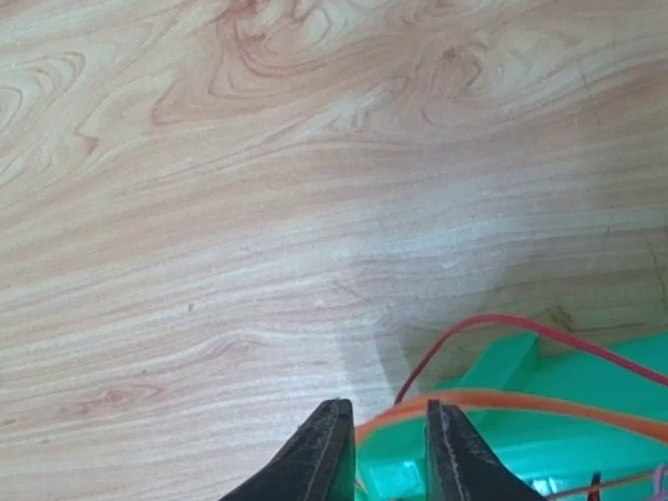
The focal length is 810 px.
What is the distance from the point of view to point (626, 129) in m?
0.21

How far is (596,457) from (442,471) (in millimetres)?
71

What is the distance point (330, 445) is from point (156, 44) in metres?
0.19

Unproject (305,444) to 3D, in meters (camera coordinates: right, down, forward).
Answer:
(-0.004, 0.028, 0.114)

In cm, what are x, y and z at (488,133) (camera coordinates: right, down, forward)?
(4.3, -3.2, 22.4)

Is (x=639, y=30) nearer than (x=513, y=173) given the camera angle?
Yes

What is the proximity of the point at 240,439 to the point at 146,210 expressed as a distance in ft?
0.29

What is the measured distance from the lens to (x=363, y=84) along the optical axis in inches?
9.32

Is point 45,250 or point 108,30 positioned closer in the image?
point 108,30

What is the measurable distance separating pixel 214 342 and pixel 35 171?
90mm

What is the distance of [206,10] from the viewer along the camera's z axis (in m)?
0.25

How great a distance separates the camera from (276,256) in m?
0.26

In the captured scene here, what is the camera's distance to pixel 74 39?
0.912ft

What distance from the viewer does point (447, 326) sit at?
24.3cm

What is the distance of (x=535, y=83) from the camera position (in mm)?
215

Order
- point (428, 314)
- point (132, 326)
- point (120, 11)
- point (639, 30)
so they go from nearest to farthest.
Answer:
point (639, 30), point (428, 314), point (120, 11), point (132, 326)

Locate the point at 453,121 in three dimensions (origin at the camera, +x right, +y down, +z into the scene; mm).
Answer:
(34, -36, 228)

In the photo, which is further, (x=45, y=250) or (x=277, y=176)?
(x=45, y=250)

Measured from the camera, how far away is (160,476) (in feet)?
1.02

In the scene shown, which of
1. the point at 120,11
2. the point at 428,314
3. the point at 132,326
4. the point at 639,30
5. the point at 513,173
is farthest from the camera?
the point at 132,326

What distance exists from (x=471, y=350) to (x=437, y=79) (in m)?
0.08

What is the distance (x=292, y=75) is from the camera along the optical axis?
24.6 centimetres

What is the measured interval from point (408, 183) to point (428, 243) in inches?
0.73
